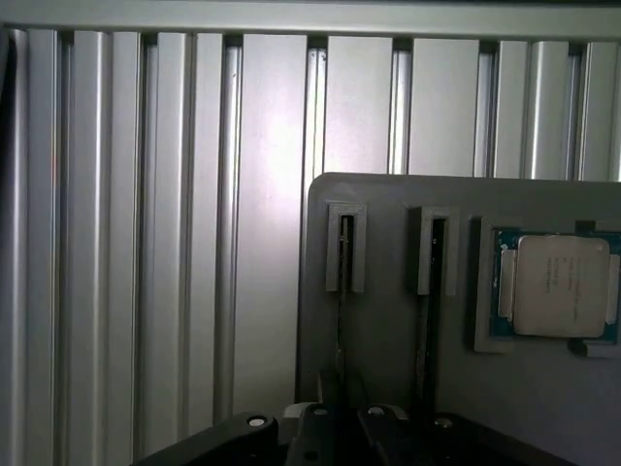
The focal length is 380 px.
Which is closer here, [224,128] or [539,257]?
[539,257]

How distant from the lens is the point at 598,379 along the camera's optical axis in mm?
169

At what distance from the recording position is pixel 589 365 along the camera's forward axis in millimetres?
168

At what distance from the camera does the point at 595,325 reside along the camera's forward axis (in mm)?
156

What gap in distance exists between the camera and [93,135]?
172mm

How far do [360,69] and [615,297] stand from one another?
14.6 centimetres

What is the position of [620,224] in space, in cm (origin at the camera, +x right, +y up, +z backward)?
(13.0, 0.5, -15.8)

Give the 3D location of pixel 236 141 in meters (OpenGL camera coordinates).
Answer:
(-0.034, 0.045, -0.177)

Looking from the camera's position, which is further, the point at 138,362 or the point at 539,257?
the point at 138,362

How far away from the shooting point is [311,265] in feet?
0.565

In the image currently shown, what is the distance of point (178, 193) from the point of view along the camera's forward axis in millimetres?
174

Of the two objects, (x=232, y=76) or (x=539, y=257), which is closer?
(x=539, y=257)

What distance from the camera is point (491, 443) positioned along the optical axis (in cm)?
9.0

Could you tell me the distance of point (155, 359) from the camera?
0.576 ft

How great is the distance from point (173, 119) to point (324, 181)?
7.5 centimetres

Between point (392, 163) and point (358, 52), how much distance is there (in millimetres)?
53

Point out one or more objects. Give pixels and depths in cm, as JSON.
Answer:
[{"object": "grey holder", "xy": [389, 369], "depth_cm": 17.0}, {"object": "ram", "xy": [340, 320], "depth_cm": 16.8}, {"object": "processor chip", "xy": [557, 286], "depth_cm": 15.5}]

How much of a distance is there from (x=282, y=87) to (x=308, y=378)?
5.21 inches
